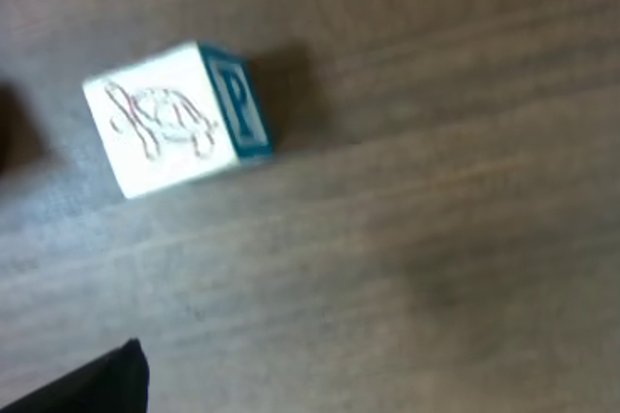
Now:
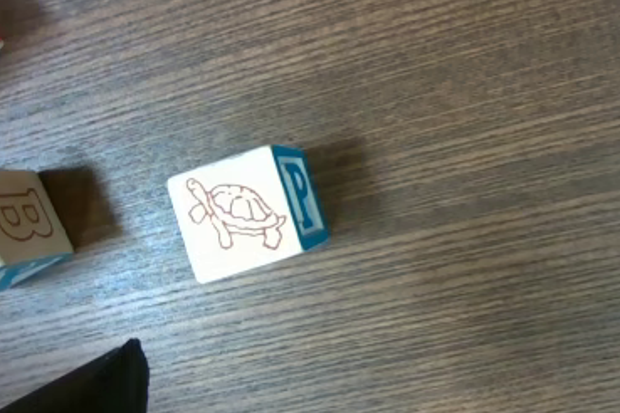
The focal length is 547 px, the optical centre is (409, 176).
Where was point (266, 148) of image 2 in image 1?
[192, 47]
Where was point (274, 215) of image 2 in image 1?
[205, 121]
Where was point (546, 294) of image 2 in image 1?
[508, 209]
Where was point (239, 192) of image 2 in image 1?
[164, 96]
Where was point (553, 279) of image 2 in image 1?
[515, 193]
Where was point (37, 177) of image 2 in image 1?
out of view
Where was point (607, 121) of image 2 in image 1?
[573, 21]
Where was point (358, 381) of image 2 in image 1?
[311, 306]
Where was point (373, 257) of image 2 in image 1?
[323, 174]
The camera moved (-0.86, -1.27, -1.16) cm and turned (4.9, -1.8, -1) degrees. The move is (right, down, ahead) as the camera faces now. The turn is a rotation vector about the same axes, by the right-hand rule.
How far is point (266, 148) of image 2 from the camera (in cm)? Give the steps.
Same point in image 1: (192, 47)
Lens distortion: small
Without the rotation = (192, 47) rotated by (-4.9, 1.8, 1) degrees = (217, 93)
Disparity in y = 93 − 148 = -55 px
Pixels from centre = 93 − 176 = -83 px
Depth = (focal length × move down − pixels from centre × move ahead) ÷ disparity = (547 × (-1.27) − (-83) × (-1.16)) ÷ (-55) = (-694.69 − 96.28) ÷ (-55) = -790.97 ÷ (-55) = 14.4 cm
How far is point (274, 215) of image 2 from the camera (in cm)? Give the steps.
Same point in image 1: (205, 121)
Lens distortion: small
Without the rotation = (205, 121) rotated by (-4.9, 1.8, 1) degrees = (226, 165)
Disparity in y = 165 − 215 = -50 px
Pixels from centre = 165 − 176 = -11 px
Depth = (focal length × move down − pixels from centre × move ahead) ÷ disparity = (547 × (-1.27) − (-11) × (-1.16)) ÷ (-50) = (-694.69 − 12.76) ÷ (-50) = -707.45 ÷ (-50) = 14.1 cm
